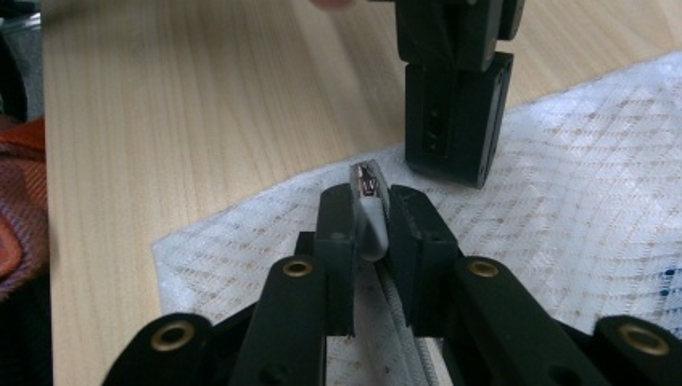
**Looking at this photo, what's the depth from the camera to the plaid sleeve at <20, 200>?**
approx. 4.5 inches

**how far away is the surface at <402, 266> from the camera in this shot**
approx. 3.1 inches

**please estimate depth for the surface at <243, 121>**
approx. 5.0 inches

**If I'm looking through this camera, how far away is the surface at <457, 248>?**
approx. 2.7 inches

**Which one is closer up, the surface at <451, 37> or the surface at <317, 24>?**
the surface at <451, 37>

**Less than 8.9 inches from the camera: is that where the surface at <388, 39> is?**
yes

